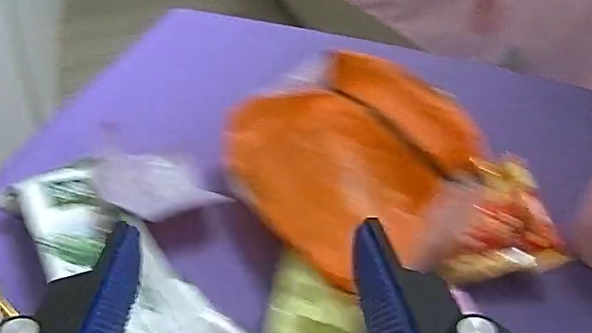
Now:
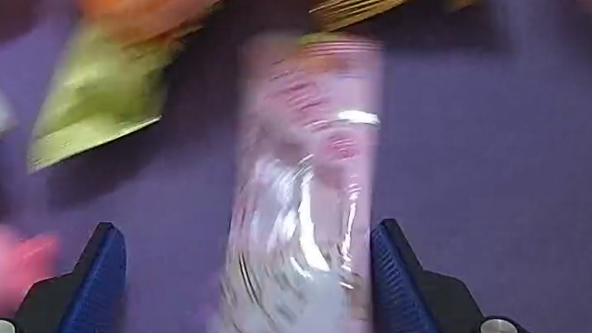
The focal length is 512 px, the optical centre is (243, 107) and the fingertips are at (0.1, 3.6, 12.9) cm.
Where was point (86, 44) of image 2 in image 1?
[295, 285]
